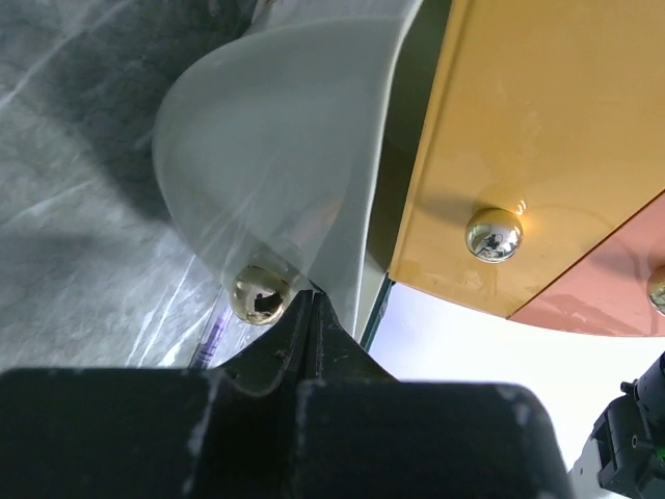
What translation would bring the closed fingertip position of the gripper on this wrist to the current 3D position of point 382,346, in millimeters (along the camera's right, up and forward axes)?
(125, -199, 783)

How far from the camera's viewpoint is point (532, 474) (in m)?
0.029

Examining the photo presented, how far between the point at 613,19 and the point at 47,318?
0.615 feet

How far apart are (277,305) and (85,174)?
0.264 feet

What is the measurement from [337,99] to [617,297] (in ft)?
0.549

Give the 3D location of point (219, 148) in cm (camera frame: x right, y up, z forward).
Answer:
(-3.7, 3.4, 13.4)

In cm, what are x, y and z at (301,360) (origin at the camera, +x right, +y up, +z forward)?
(-0.6, -2.3, 8.6)

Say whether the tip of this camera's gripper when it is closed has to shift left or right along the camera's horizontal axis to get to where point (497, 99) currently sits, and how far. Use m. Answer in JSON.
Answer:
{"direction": "right", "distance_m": 0.057}

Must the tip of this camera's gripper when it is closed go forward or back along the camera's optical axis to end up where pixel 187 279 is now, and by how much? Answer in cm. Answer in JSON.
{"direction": "forward", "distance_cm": 7.1}

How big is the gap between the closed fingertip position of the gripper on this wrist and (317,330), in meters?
0.046

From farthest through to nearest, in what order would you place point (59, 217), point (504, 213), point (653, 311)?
point (653, 311)
point (504, 213)
point (59, 217)

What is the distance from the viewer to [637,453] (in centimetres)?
32.3

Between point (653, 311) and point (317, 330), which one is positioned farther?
point (653, 311)

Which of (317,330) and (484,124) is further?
(484,124)

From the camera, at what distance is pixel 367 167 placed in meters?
0.118

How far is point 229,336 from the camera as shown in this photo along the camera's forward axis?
1.011ft

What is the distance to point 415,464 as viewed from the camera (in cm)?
2.9

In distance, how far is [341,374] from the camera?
0.077m

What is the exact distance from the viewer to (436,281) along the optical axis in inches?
9.81

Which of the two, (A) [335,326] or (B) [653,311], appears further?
(B) [653,311]

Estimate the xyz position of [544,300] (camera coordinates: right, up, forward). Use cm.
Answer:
(11.5, -2.6, 21.7)

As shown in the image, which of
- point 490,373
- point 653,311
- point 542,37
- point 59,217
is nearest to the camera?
point 542,37

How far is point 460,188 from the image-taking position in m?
0.164

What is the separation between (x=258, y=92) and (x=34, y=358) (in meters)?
0.120

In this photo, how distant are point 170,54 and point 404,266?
16.6 centimetres

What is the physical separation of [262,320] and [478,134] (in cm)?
10.5

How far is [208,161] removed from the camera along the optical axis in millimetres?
139
